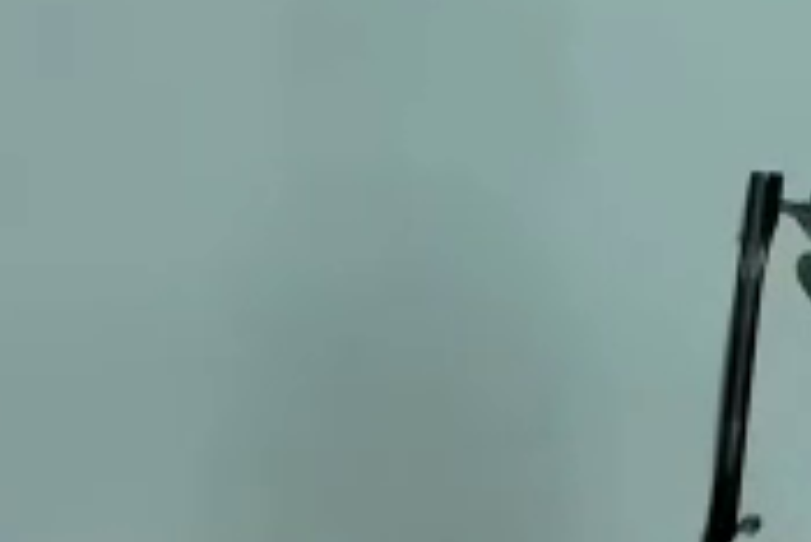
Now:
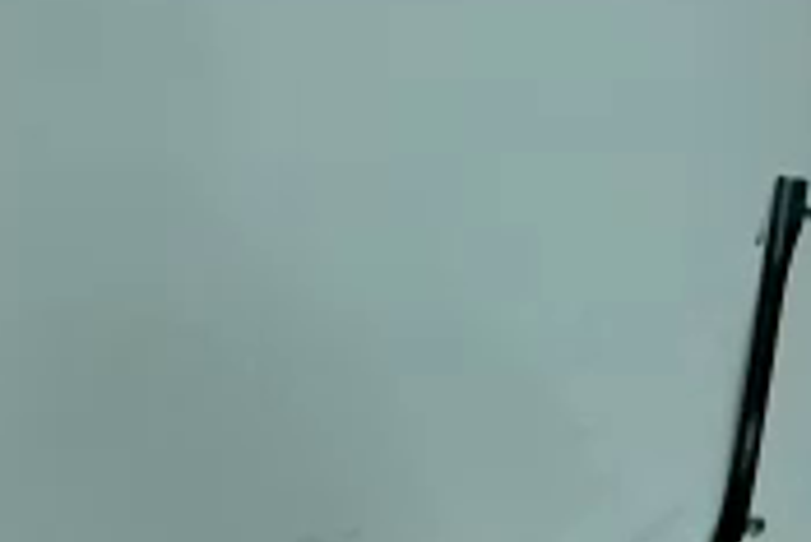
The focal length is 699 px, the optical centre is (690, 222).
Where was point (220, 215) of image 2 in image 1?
[456, 251]
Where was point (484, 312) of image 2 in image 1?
[653, 408]
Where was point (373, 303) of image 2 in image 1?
[560, 369]
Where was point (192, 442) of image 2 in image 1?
[366, 438]
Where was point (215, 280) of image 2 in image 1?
[434, 306]
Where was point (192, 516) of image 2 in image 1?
[341, 501]
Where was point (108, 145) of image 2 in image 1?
[381, 163]
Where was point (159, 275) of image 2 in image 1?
[389, 286]
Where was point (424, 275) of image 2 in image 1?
[611, 358]
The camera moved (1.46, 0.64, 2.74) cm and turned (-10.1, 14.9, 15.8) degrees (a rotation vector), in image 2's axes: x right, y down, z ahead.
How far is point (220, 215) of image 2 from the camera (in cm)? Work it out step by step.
Match in image 1: (456, 251)
Lens distortion: too large to triangulate
Depth by eye ~ 37.8 cm
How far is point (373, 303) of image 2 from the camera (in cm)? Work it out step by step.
Match in image 1: (560, 369)
Lens distortion: too large to triangulate
Depth by eye ~ 45.0 cm
